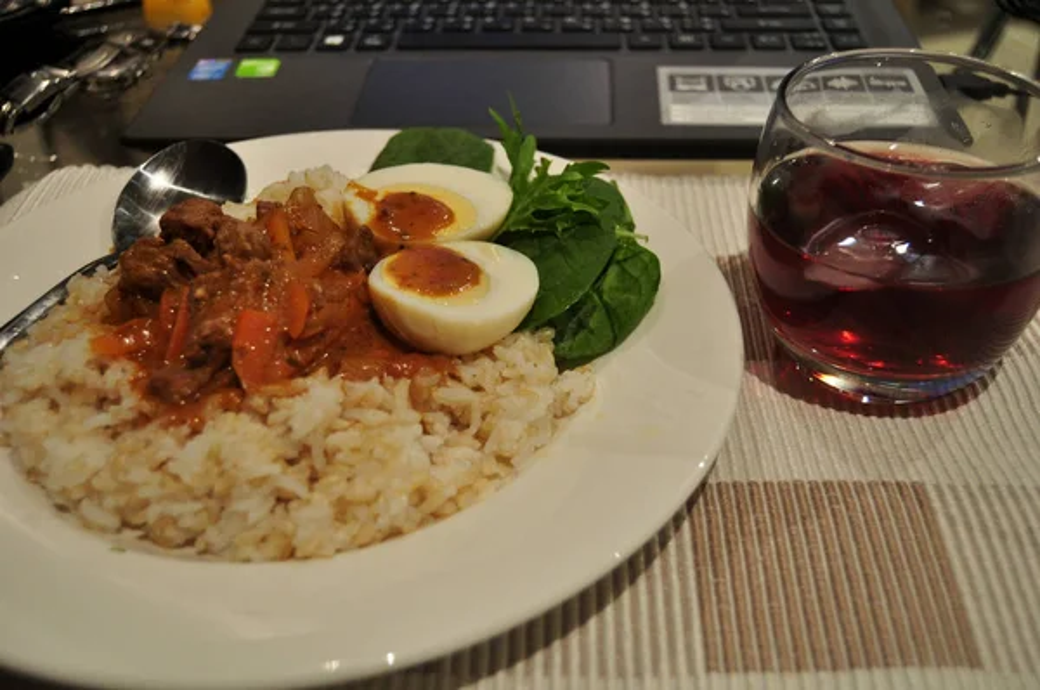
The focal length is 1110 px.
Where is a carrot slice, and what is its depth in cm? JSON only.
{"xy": [255, 349], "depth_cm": 30.3}
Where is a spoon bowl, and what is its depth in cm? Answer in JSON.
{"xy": [175, 186], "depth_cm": 39.1}
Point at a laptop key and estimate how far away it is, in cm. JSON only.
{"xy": [508, 42], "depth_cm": 52.4}
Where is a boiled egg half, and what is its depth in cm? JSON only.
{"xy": [453, 295], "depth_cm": 31.8}
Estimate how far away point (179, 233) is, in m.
0.333
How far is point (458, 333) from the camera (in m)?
0.314
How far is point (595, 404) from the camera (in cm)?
30.2
